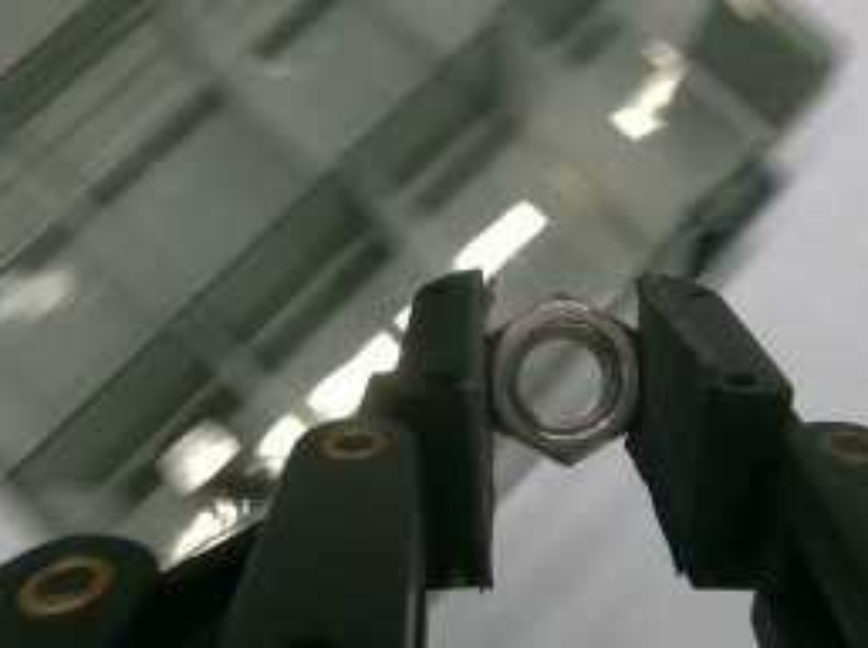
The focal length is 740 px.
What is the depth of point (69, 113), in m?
0.20
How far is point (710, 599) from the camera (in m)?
0.19
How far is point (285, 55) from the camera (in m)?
0.20
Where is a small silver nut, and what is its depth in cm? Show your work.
Location: (562, 322)
Edge pixels: (564, 298), (564, 460)
Size in pixels = 460 - 298 = 162 px
Real size ≈ 2.2 cm
Distance = focal length · real size / size in pixels = 740 · 2.2 / 162 = 10.0 cm
